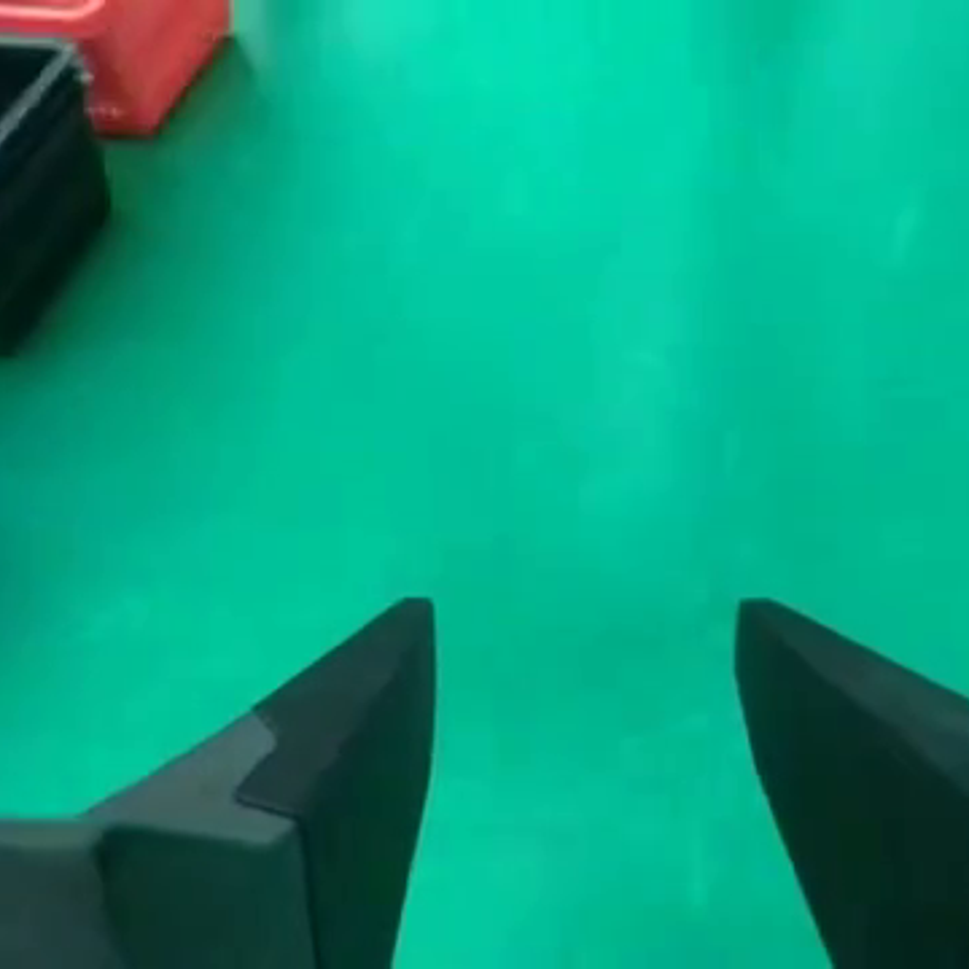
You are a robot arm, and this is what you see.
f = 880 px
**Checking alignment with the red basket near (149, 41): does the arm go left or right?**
I'm going with left.

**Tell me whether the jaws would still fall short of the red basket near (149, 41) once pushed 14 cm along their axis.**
yes

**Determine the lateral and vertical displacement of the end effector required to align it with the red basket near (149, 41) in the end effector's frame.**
You'd move 16.1 cm left and 11.1 cm up.

